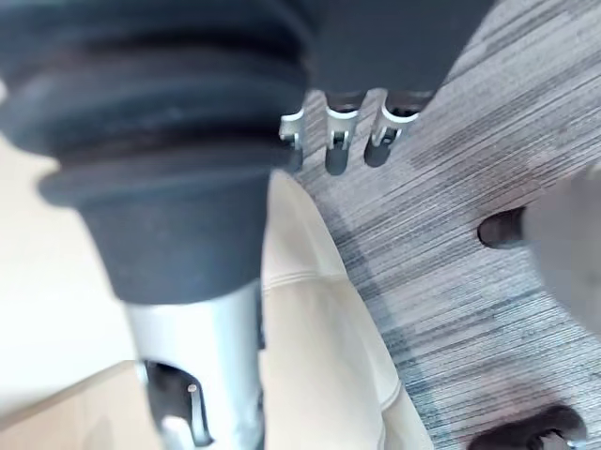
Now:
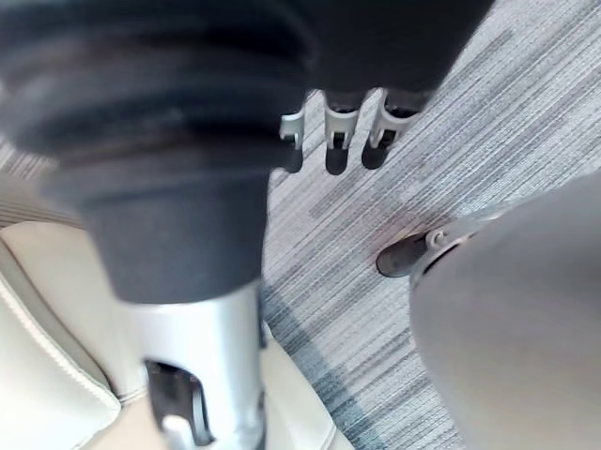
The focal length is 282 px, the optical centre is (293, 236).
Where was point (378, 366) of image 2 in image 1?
[452, 335]
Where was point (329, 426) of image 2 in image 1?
[393, 378]
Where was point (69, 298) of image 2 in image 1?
hidden
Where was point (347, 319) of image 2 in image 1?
[429, 281]
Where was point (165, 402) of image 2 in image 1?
on the gripper
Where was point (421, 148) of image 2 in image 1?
[566, 110]
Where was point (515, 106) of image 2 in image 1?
out of view
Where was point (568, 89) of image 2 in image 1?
out of view
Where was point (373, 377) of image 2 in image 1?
[442, 345]
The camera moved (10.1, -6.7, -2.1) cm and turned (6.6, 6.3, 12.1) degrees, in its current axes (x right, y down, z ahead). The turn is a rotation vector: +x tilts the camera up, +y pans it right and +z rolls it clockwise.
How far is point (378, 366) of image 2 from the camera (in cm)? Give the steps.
Same point in image 1: (452, 335)
Lens distortion: small
Without the rotation = (452, 335) rotated by (-6.6, -6.3, -12.1) degrees = (439, 333)
Disparity in x = 439 - 378 = 61 px
Pixels from centre = 439 - 293 = 146 px
Depth = (focal length * move right - pixels from centre * move ahead) / disparity = (282 * 10.1 - 146 * (-2.1)) / 61 = (2848.2 - (-306.6)) / 61 = 3154.8 / 61 = 51.7 cm
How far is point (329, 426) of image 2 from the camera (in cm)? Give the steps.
Same point in image 1: (393, 378)
Lens distortion: small
Without the rotation = (393, 378) rotated by (-6.6, -6.3, -12.1) degrees = (396, 392)
Disparity in x = 396 - 329 = 67 px
Pixels from centre = 396 - 293 = 103 px
Depth = (focal length * move right - pixels from centre * move ahead) / disparity = (282 * 10.1 - 103 * (-2.1)) / 67 = (2848.2 - (-216.3)) / 67 = 3064.5 / 67 = 45.7 cm
